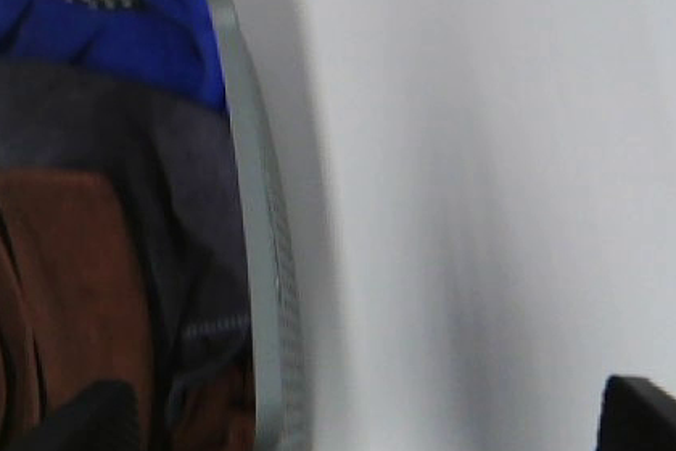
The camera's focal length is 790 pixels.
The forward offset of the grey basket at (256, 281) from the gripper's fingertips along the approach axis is 179 mm.
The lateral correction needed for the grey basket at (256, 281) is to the left.
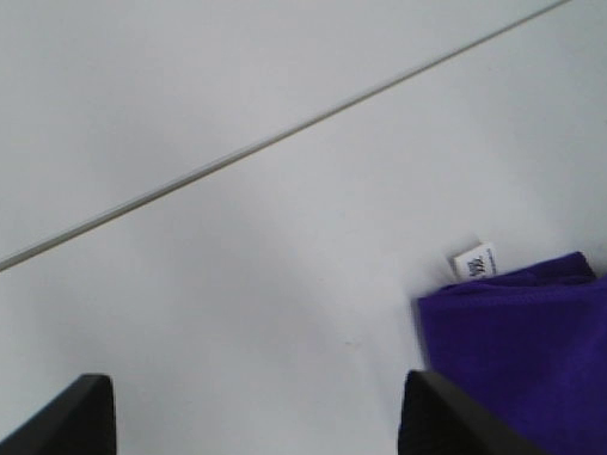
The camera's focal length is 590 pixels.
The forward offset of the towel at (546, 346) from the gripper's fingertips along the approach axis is 191 mm.
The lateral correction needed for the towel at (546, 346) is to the right.
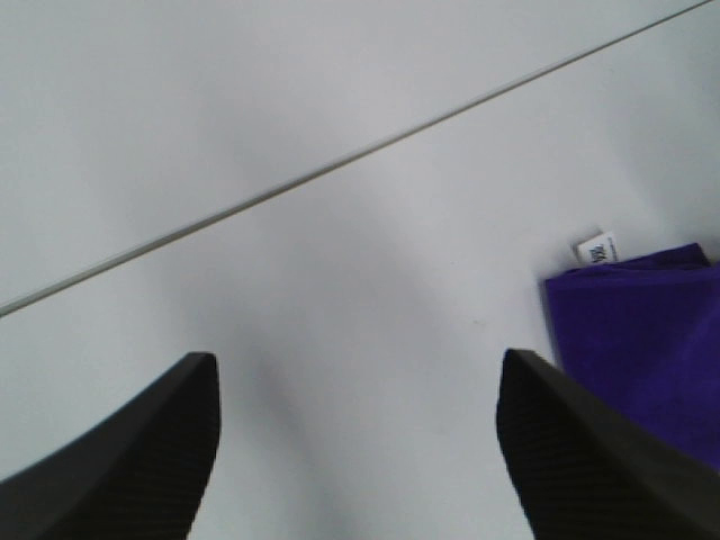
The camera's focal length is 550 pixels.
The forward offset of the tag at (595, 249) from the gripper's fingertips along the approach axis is 234 mm.
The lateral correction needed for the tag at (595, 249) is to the right.
